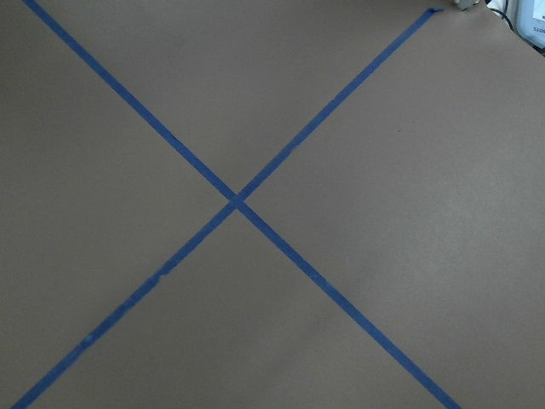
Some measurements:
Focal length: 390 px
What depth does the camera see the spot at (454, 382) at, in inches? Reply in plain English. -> The depth of the spot at (454, 382) is 14.6 in.
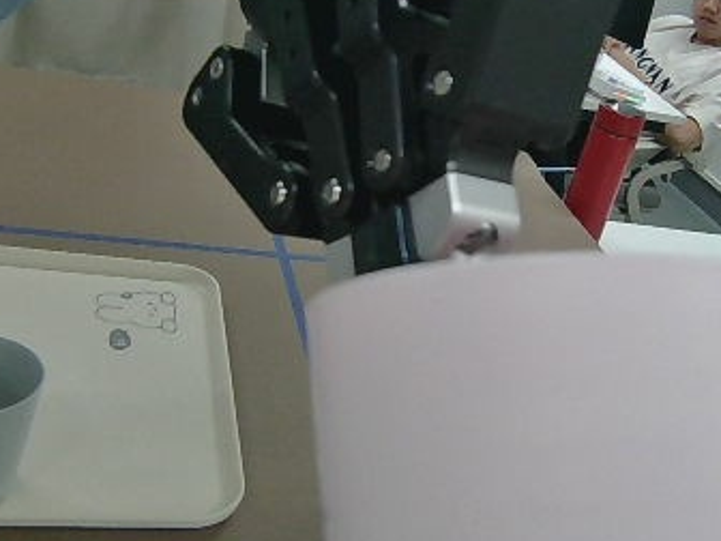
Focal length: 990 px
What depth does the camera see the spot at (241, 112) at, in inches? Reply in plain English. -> The depth of the spot at (241, 112) is 9.5 in.
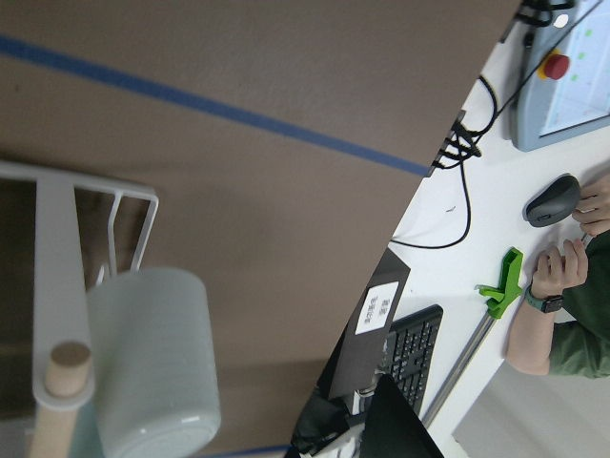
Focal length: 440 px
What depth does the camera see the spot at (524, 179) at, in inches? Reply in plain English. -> The depth of the spot at (524, 179) is 27.7 in.
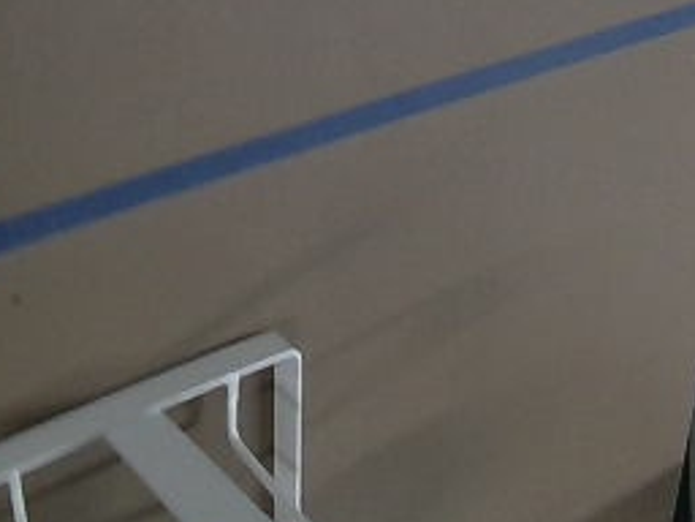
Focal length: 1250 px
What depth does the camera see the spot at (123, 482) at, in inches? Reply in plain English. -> The depth of the spot at (123, 482) is 16.0 in.
